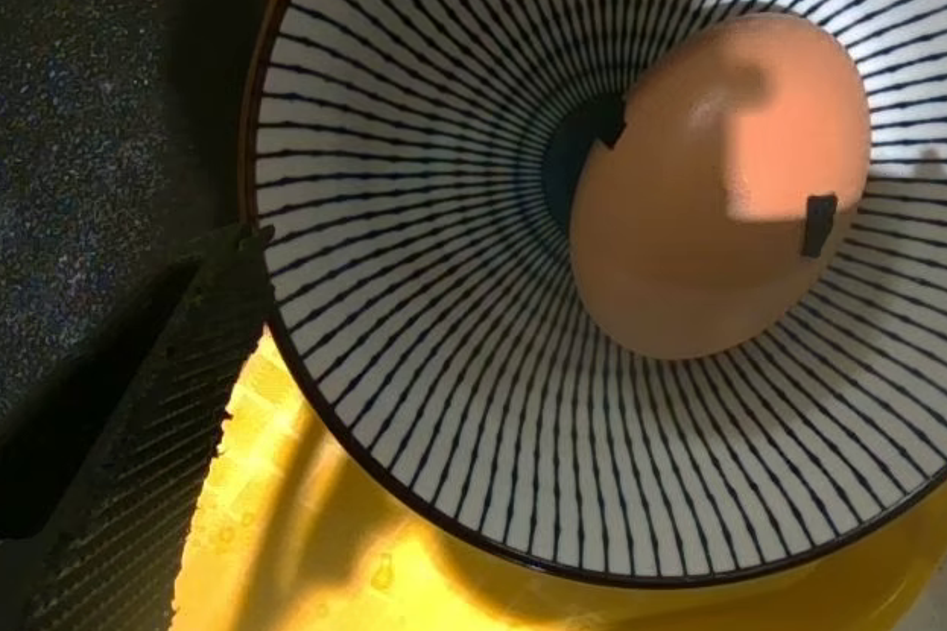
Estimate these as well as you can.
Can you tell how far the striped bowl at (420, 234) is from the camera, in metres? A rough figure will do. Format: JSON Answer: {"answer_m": 0.16}
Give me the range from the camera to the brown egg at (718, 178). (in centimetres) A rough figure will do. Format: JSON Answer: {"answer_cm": 14}
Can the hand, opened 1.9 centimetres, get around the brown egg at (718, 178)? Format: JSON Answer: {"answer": false}
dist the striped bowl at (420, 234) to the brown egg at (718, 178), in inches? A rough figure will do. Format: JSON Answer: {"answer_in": 2}
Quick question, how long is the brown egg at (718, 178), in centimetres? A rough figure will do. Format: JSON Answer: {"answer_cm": 6}
